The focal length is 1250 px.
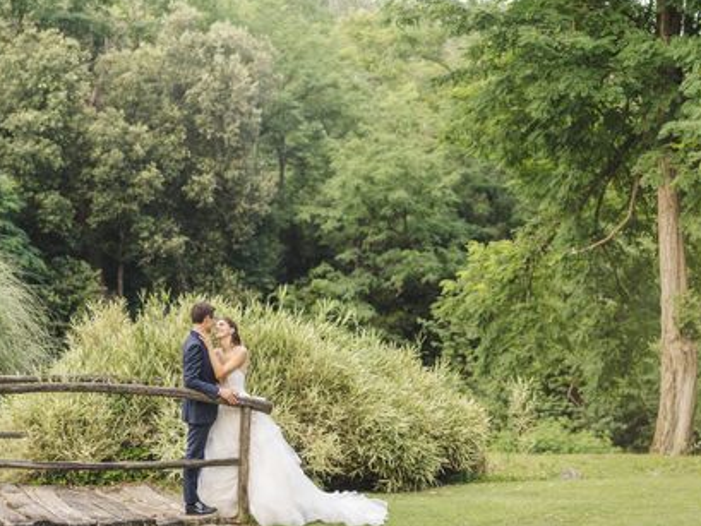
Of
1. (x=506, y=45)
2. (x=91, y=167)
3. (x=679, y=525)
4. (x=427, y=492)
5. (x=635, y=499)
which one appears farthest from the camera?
(x=91, y=167)

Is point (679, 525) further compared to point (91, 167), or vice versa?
point (91, 167)

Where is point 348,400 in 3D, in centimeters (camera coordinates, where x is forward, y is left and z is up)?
(1408, 2, -155)

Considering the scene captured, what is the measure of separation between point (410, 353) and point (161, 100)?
18005mm

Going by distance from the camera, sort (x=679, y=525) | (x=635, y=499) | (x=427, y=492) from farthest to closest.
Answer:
1. (x=427, y=492)
2. (x=635, y=499)
3. (x=679, y=525)

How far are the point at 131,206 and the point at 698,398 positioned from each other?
51.3 feet

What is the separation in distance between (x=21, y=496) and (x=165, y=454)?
195 cm

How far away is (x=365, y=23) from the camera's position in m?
44.5

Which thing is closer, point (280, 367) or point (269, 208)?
point (280, 367)

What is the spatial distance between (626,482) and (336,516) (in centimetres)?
408

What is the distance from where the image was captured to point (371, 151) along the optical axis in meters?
33.9

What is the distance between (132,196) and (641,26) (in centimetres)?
1598

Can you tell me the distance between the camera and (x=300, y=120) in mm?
37109

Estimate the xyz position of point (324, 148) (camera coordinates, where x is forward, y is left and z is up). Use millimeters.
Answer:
(36812, 756, 3370)

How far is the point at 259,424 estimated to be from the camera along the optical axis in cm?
1066

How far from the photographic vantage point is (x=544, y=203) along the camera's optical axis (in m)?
20.8

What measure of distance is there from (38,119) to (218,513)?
21.0 metres

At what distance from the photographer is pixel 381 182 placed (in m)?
33.5

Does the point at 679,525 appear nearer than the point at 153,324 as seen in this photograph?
Yes

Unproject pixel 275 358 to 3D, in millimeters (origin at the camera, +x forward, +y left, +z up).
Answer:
(14151, 856, -1089)

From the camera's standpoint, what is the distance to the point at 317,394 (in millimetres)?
14074

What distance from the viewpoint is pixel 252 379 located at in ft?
45.7

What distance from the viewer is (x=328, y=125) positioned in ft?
127
